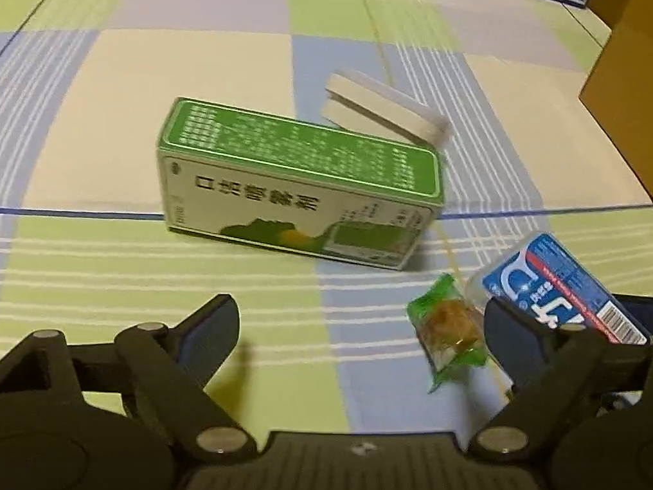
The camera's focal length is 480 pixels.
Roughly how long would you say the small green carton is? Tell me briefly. I'd say 11.2 centimeters.
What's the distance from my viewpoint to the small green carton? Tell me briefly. Maybe 17.9 centimeters.
